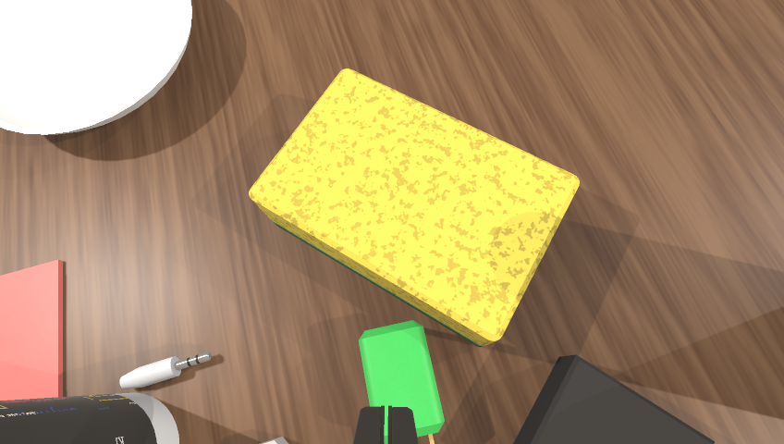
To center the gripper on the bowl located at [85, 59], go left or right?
left

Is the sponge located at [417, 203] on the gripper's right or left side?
right

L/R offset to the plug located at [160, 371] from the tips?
8.9 centimeters to the left

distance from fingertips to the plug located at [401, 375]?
4.8 centimeters

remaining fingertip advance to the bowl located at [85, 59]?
16.2 centimeters

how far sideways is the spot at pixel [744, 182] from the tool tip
15.7 centimeters to the right

